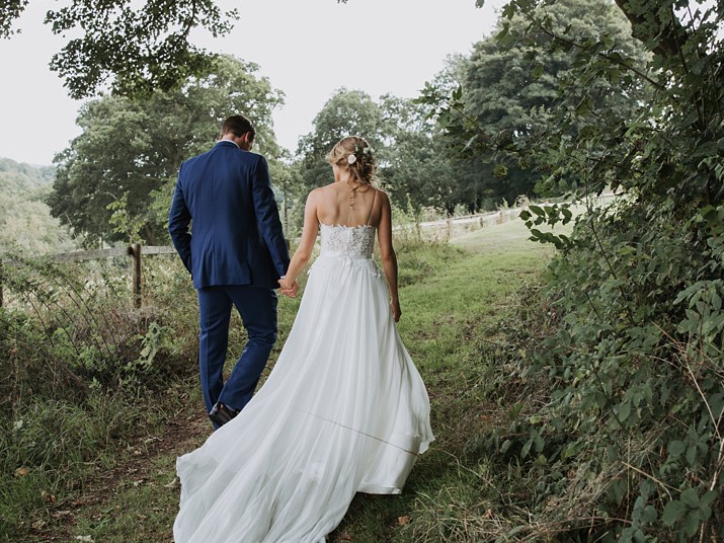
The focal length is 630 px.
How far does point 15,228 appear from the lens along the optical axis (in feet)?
167

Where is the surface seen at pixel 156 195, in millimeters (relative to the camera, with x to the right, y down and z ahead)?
(-2767, -1024, 8435)

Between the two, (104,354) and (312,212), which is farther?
(104,354)

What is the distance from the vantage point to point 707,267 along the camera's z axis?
2.94 metres

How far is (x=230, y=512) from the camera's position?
130 inches

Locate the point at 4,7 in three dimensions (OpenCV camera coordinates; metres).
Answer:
(-4.41, -3.25, 7.71)

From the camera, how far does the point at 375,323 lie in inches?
160

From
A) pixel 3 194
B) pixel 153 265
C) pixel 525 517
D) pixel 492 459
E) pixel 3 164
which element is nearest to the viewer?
pixel 525 517

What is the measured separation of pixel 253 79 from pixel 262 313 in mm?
35701

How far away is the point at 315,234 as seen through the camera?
4.50 meters

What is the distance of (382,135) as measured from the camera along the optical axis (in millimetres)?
51693

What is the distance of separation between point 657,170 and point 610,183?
45cm

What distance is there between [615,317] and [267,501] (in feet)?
6.65

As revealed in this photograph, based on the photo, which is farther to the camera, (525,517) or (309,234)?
(309,234)

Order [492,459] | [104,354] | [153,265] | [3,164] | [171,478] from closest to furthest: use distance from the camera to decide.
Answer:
[492,459] → [171,478] → [104,354] → [153,265] → [3,164]

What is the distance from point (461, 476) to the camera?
3613 mm

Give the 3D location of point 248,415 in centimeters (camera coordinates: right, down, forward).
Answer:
(-71, 90, 390)

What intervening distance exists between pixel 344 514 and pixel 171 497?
4.31ft

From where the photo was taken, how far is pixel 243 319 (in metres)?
4.92

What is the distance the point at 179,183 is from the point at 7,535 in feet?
8.72

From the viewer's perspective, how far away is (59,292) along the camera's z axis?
20.4 feet

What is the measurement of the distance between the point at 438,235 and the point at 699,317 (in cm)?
1357
